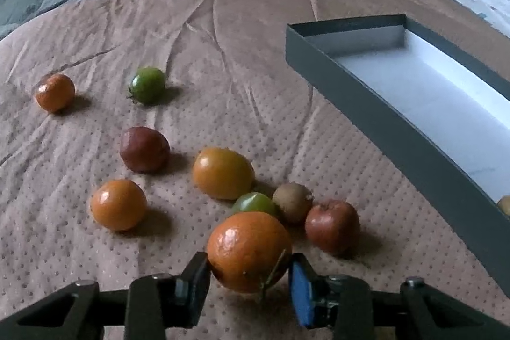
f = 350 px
Sweeping a sheet leftward across the whole view, which ends up covered first: the orange at (249, 249) or the green fruit at (147, 85)? Format: JSON
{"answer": "the orange"}

In a camera frame with z pointing forward, is the z-offset from the green fruit at (147, 85) to the orange at (249, 249) negative or positive? Format: JSON
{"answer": "negative"}

Is the claim 'the green fruit at (147, 85) is nearer the camera than the orange at (249, 249)' true? Format: JSON
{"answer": "no"}

To help a person at the camera spot the orange at (249, 249), should I tell them it's left or right of the green fruit at (147, 85)? Format: JSON
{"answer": "right"}

If a gradient fades the image to black at its top edge, which of the orange at (249, 249) or the green fruit at (147, 85) would be dimmed more? Format: JSON
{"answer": "the green fruit"}

